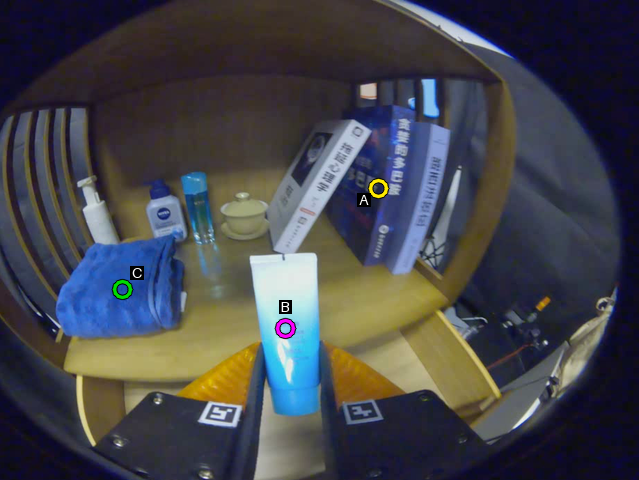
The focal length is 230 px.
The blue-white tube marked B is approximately 3.4 cm in width.
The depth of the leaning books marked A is 27.6 cm.
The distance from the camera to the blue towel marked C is 19.8 cm.
